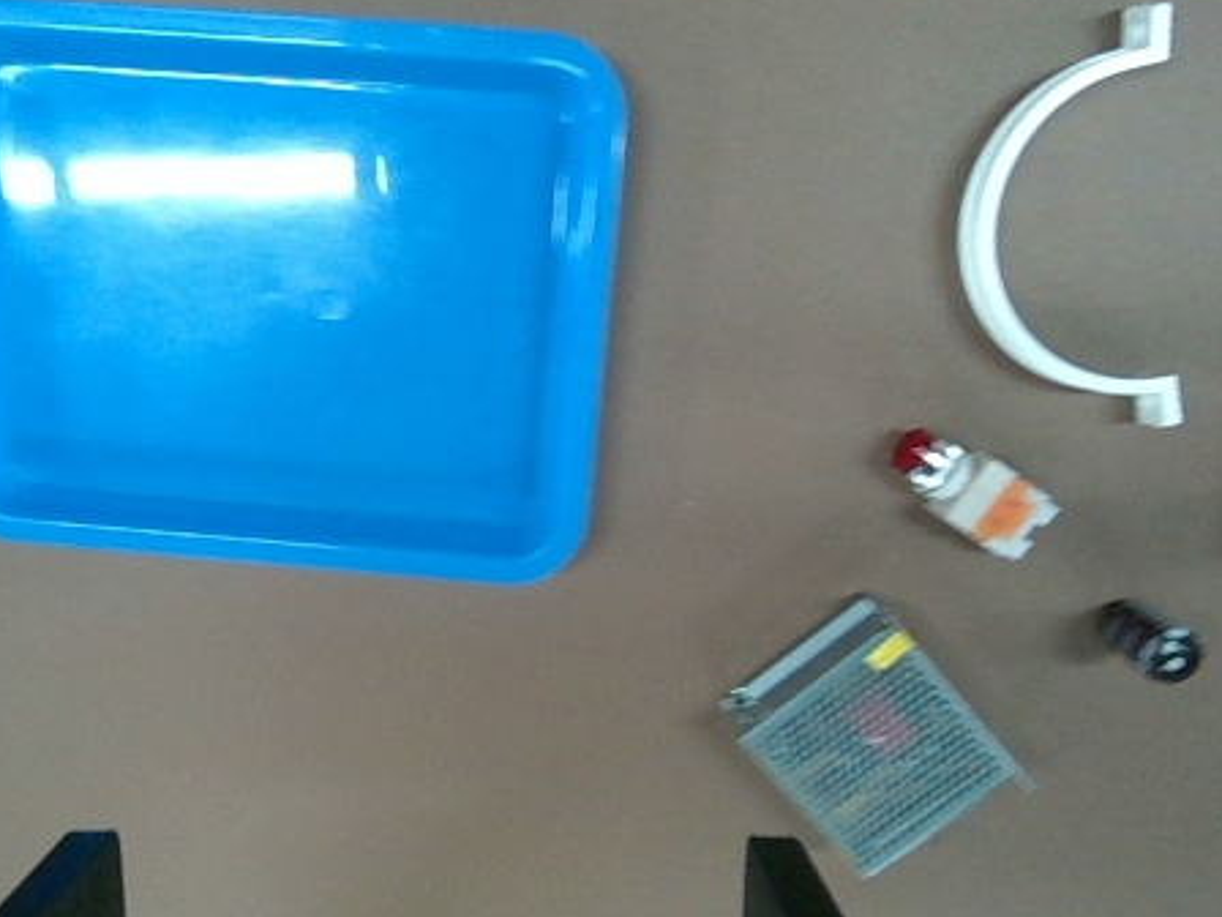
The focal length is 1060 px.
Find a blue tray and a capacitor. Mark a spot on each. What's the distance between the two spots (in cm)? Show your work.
Blue tray: pixel (276, 266), depth: about 53.8 cm
Capacitor: pixel (1160, 648), depth: about 52.0 cm
Offset across the image: about 48.1 cm
Depth offset = 53.8 - 52.0 = 1.8 cm
Distance = sqrt(offset across the image^2 + depth offset^2) = sqrt(48.1^2 + 1.8^2) = 48.1 cm
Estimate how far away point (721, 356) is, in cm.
54.1
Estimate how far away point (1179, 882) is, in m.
0.60
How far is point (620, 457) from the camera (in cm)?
55.6
